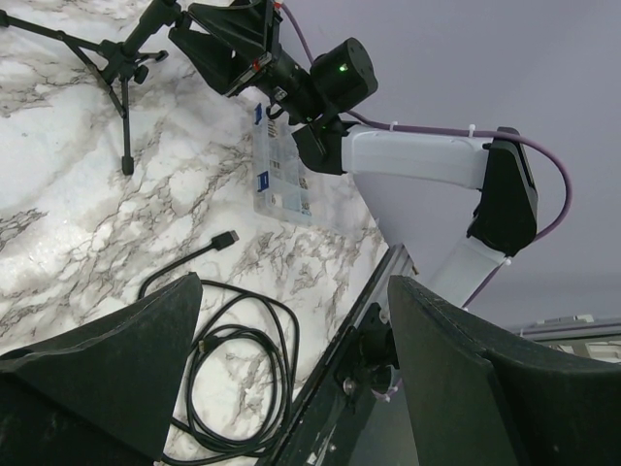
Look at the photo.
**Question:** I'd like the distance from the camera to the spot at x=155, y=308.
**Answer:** It's about 105 mm away.

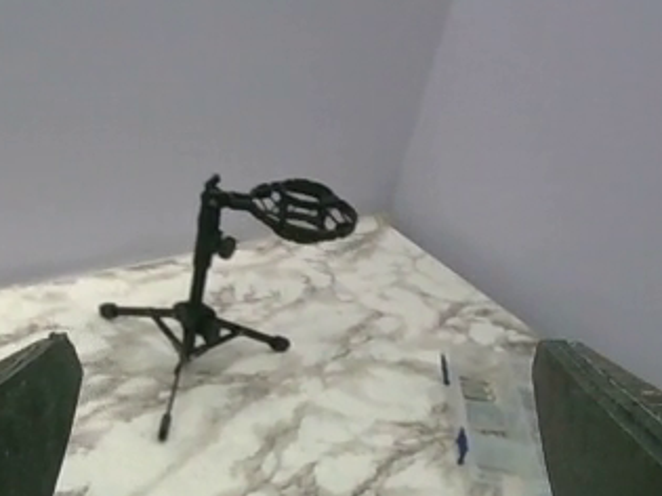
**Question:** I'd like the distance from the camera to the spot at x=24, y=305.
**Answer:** It's about 849 mm away.

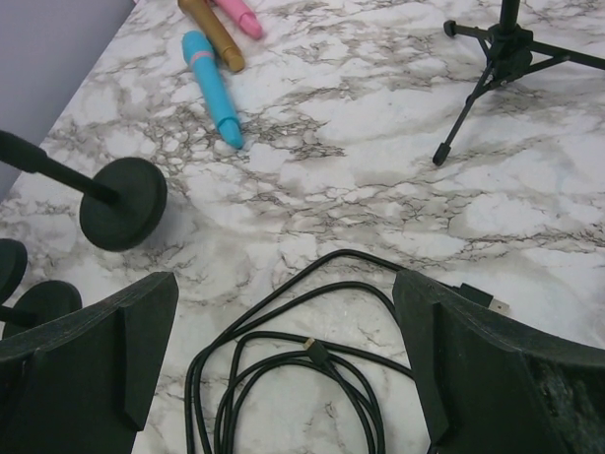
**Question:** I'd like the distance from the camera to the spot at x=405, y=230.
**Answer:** It's about 374 mm away.

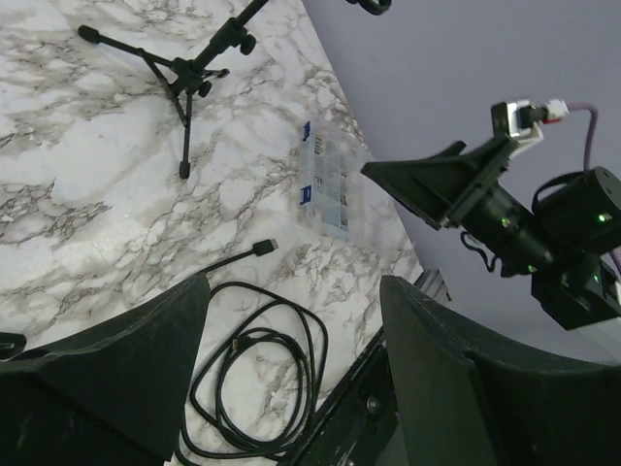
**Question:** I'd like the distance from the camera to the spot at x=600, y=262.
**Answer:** It's about 397 mm away.

